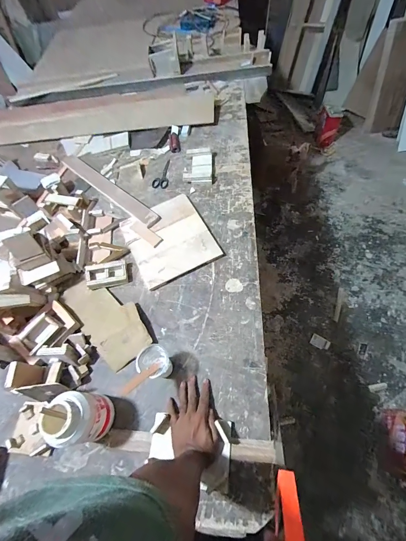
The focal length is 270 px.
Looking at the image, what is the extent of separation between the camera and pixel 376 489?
115.3 cm

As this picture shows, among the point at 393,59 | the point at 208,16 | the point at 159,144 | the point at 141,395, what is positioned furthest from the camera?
the point at 393,59

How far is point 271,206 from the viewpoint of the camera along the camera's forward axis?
199.2 centimetres

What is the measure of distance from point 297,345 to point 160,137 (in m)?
1.246

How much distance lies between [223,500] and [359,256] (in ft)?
5.186

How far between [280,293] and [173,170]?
0.997 meters

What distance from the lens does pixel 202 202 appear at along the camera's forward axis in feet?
2.970

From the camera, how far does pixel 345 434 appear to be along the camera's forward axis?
1.269 metres

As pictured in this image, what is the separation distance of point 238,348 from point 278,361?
910 mm

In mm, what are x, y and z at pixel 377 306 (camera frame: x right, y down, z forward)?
(983, 201, 1496)

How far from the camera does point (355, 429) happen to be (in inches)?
49.88

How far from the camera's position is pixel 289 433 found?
1.310m

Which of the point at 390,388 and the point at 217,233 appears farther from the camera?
the point at 390,388

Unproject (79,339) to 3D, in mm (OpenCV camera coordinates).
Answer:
(-316, 178, 681)

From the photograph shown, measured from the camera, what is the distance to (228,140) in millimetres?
1048

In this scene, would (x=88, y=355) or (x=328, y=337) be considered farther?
(x=328, y=337)

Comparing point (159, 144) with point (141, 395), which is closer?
point (141, 395)

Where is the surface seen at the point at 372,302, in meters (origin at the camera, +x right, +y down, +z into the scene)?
(0.965, 0.184, 1.511)

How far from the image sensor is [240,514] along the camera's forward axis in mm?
516

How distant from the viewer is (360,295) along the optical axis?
1545 millimetres

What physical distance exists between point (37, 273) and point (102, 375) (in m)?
0.332

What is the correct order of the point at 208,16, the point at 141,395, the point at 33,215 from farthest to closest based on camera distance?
the point at 208,16 > the point at 33,215 > the point at 141,395

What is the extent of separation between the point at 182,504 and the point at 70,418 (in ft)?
0.851
